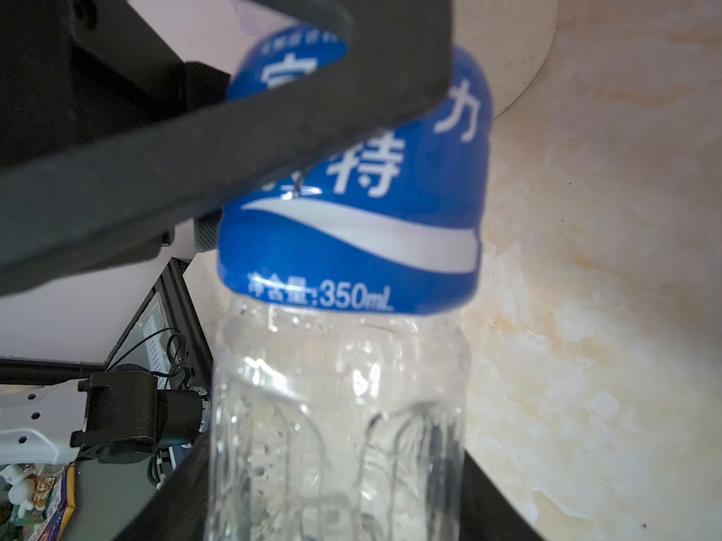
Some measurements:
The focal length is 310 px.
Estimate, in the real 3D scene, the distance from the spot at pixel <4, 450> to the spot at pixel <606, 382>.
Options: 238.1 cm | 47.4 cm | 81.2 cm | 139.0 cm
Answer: 47.4 cm
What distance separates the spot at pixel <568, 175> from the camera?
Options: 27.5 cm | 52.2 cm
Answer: 27.5 cm
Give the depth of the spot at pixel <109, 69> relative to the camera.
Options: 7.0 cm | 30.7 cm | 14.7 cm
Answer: 7.0 cm
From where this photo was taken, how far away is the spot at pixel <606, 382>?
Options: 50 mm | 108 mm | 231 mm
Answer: 231 mm
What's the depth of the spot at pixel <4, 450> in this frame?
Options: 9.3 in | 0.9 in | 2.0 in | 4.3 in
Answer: 9.3 in
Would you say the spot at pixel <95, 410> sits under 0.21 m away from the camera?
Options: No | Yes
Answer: No
